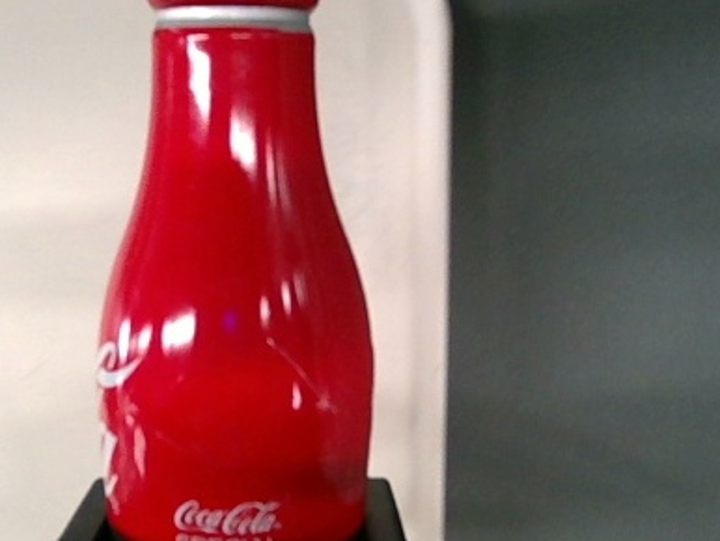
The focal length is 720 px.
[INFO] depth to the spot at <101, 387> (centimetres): 12.0
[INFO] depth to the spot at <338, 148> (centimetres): 22.5
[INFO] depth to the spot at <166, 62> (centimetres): 11.1
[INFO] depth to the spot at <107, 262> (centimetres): 23.7
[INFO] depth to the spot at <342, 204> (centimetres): 22.8
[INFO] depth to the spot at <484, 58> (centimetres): 22.0
